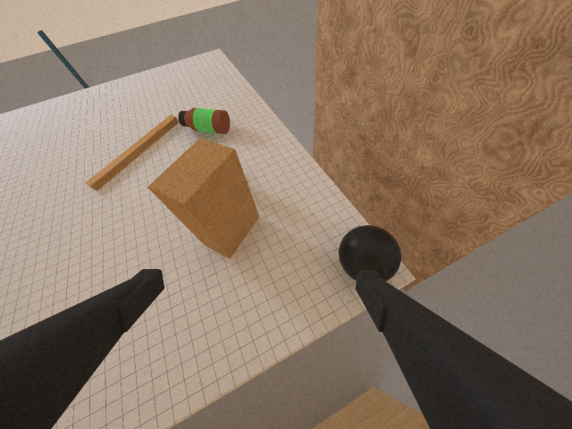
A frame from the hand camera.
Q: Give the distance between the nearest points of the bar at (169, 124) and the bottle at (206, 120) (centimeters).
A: 3.1
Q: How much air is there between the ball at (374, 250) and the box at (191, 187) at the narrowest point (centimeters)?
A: 12.5
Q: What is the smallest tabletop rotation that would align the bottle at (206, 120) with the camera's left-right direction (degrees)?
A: 15
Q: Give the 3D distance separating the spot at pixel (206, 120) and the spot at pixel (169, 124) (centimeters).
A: 10.9
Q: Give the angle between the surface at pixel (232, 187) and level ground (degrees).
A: 90
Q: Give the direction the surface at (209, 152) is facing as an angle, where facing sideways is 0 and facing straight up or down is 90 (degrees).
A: 90
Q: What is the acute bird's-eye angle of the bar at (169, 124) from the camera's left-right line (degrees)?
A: 61
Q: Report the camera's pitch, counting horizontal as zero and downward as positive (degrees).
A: 58
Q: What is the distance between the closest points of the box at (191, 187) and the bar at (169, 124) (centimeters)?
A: 24.8
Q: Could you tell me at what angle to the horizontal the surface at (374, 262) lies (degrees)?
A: 37
